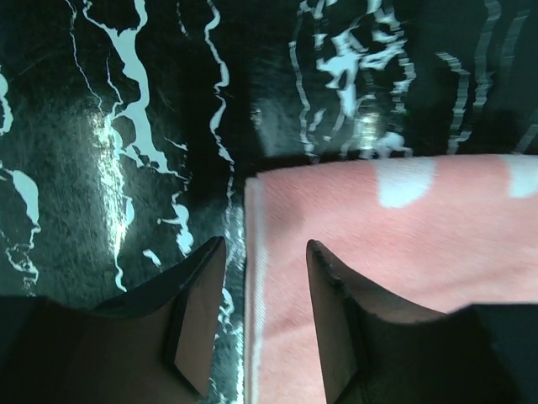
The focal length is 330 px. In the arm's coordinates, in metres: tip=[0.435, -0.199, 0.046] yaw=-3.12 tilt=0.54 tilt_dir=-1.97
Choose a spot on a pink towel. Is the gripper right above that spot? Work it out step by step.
Pink towel: pixel (440, 229)
Going straight down, the gripper lands at: (255, 224)
Offset right in the picture ≈ 0.113 m
Offset up in the picture ≈ -0.011 m
Picture right, in the arm's axes = (cos(yaw), sin(yaw)) = (cos(-3.12), sin(-3.12)) = (-1.000, -0.022)
Picture up, in the arm's axes = (-sin(yaw), cos(yaw)) = (0.022, -1.000)
Move = offset right × picture right + offset up × picture up = 0.113 × (-1.000, -0.022) + (-0.011) × (0.022, -1.000) = (-0.113, 0.009) m
Target = tip + move = (0.435, -0.199) + (-0.113, 0.009) = (0.322, -0.190) m
Length of the move = √((-0.113)² + 0.009²) = 0.113 m
Lined up (within 0.02 m)? 0.113 ≥ 0.02, so no
